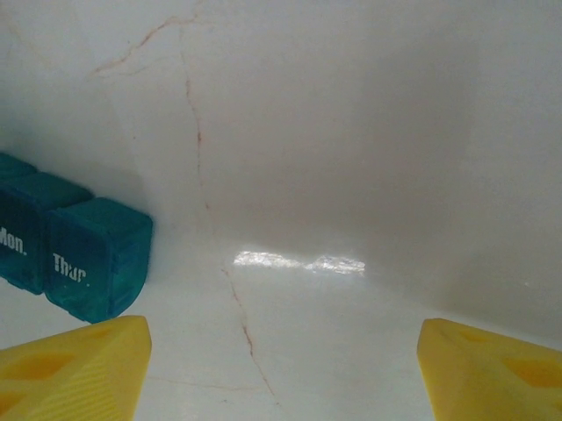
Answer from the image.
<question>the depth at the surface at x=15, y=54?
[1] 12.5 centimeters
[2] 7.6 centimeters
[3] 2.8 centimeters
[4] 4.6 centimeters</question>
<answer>[1]</answer>
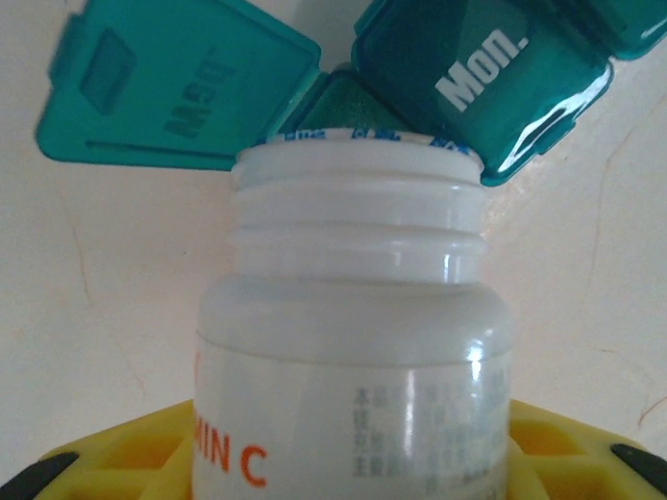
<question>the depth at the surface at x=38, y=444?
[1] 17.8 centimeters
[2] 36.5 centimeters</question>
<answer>[1]</answer>
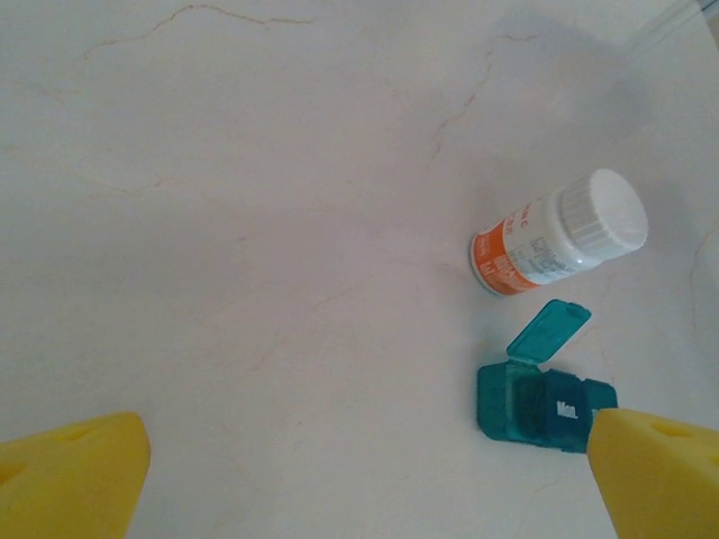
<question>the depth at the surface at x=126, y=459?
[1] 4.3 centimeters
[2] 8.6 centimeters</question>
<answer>[2]</answer>
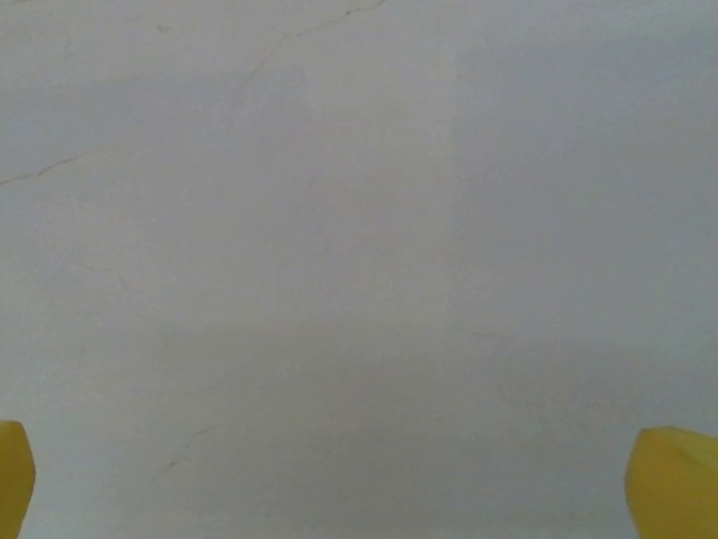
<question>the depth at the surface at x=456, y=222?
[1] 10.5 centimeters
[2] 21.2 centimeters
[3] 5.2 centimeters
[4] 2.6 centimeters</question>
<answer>[2]</answer>
